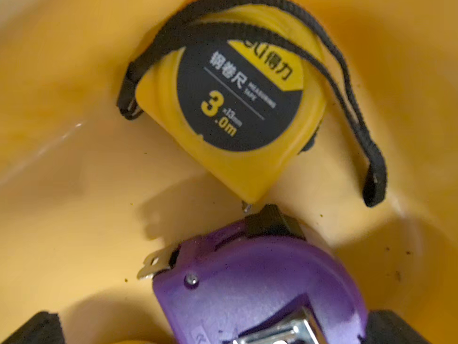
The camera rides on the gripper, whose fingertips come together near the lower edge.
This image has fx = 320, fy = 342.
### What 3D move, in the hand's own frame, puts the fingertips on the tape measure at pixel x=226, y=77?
right: 0.6 cm, up: 6.4 cm, forward: 3.3 cm

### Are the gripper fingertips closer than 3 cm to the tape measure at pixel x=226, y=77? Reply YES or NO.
NO

